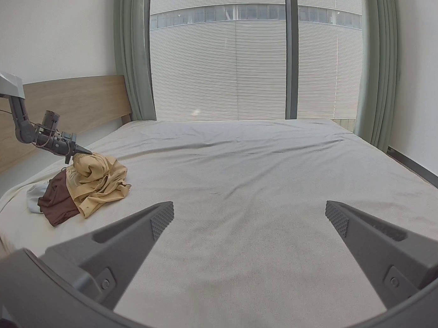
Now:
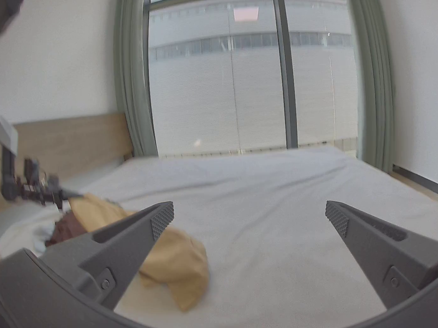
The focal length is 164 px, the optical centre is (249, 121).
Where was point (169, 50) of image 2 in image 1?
[171, 17]
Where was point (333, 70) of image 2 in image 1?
[339, 47]
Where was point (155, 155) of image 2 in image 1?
[153, 119]
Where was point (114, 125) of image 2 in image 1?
[112, 87]
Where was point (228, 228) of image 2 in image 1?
[222, 187]
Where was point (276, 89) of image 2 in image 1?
[279, 60]
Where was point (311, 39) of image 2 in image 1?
[319, 15]
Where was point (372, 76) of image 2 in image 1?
[377, 58]
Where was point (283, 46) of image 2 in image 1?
[291, 20]
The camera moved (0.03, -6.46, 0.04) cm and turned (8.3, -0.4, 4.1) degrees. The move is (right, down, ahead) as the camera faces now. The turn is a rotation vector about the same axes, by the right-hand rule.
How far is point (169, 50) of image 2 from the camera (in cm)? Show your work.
Match in image 1: (171, 17)
Lens distortion: too large to triangulate
Depth ~ 151.0 cm
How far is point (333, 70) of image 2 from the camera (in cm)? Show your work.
Match in image 1: (339, 47)
Lens distortion: too large to triangulate
Depth ~ 146.5 cm
